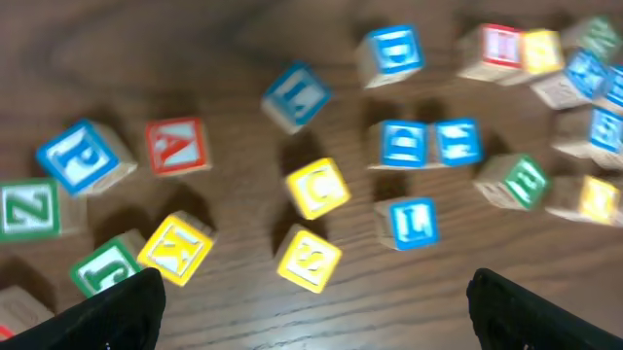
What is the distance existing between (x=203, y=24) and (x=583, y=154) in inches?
12.44

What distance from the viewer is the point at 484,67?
231 mm

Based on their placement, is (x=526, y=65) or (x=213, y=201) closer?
(x=213, y=201)

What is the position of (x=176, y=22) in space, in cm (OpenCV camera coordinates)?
(-9.2, -10.2, 21.0)

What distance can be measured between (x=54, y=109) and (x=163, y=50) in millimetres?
75

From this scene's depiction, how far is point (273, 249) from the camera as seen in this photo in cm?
21.8

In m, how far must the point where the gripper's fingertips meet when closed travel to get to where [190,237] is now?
0.11

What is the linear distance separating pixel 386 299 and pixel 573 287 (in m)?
0.17

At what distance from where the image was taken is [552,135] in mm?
269

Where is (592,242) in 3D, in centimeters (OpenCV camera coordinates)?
(24.5, 5.9, 27.5)

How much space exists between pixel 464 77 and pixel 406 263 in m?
0.15

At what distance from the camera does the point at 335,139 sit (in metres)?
0.23

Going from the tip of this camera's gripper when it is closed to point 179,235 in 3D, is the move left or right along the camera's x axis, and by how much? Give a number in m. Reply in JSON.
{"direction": "left", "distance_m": 0.074}

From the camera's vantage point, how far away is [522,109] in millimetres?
264

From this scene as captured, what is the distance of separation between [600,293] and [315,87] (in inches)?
12.05

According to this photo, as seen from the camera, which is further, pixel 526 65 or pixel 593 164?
pixel 593 164

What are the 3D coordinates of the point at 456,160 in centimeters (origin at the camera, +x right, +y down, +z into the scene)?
(9.7, -1.0, 21.5)

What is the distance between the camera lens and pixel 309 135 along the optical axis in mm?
225

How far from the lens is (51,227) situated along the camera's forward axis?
0.16 m

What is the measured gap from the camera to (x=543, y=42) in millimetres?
233

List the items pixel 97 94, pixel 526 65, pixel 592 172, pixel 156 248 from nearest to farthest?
1. pixel 156 248
2. pixel 97 94
3. pixel 526 65
4. pixel 592 172

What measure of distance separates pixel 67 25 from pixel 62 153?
9.0 centimetres

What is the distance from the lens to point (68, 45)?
0.643ft

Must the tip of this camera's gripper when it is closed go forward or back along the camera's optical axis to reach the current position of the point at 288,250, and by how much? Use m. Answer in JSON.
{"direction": "forward", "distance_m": 0.095}

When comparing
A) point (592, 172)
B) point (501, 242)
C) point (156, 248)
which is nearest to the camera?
point (156, 248)

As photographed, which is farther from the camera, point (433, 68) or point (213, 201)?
point (433, 68)

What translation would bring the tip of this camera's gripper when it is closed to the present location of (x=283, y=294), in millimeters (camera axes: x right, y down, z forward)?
(-20, 48, 123)
